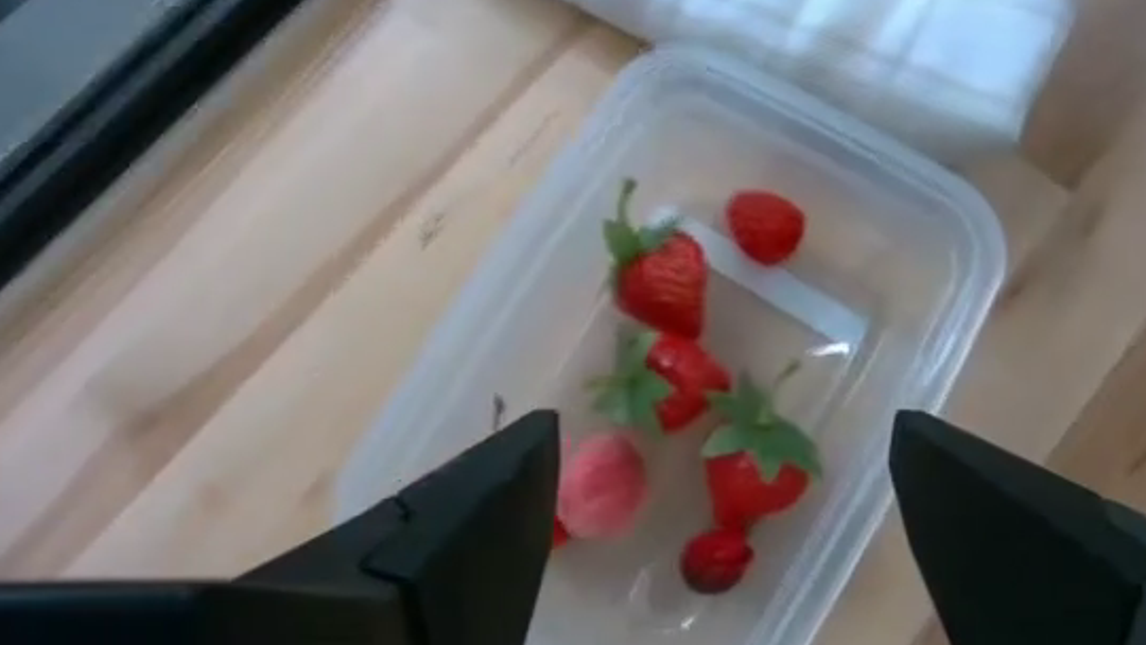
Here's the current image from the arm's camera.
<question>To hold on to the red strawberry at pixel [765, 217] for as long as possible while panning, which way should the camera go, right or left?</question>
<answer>right</answer>
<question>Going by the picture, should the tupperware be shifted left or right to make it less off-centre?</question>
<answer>left</answer>
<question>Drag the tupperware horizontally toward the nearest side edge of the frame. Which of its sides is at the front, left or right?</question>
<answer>right</answer>
